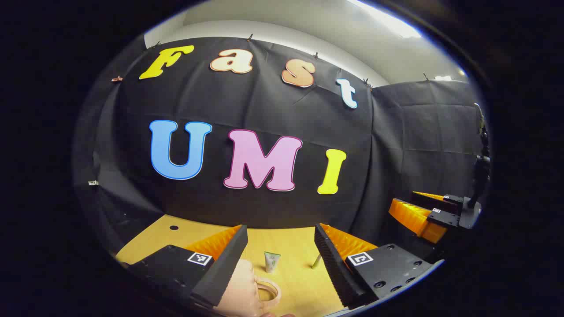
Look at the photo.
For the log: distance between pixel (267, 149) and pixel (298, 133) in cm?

19.3

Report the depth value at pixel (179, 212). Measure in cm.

60.1

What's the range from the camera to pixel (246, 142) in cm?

65.0

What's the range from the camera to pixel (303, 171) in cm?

74.3

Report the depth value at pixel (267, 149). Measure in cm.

68.1

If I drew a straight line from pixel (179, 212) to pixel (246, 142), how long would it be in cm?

60.9

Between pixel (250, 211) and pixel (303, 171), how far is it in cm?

38.1

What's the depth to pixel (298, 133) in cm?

72.3

